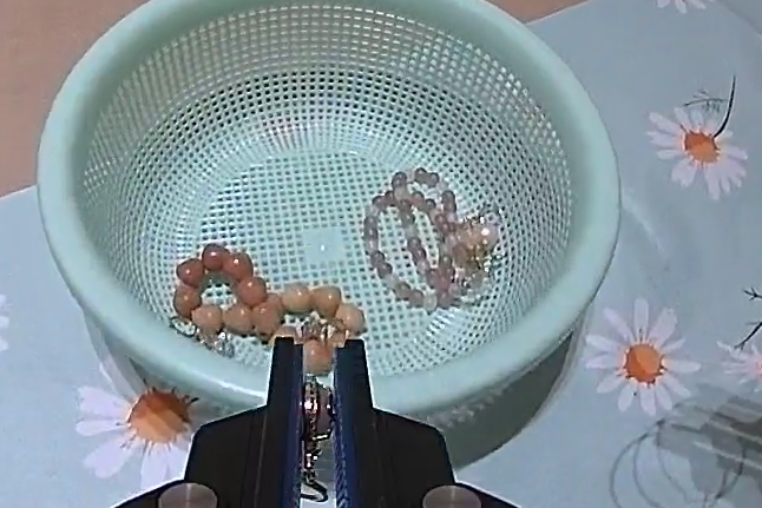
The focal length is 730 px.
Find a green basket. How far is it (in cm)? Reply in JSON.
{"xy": [244, 113], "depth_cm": 34.7}
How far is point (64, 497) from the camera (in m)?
0.234
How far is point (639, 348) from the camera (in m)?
0.289
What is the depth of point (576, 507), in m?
0.244
